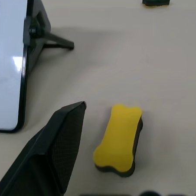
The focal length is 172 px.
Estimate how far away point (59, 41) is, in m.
0.22
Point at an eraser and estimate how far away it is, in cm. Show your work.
Position in the image: (118, 139)
Edge pixels: (112, 171), (124, 105)
Size in pixels = √((124 - 112)² + (171 - 105)²) = 67 px
Actual size ≈ 6.2 cm
Distance = focal length · actual size / size in pixels = 172 · 6.2 / 67 = 15.9 cm
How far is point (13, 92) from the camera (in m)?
0.17
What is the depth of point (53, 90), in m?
0.21
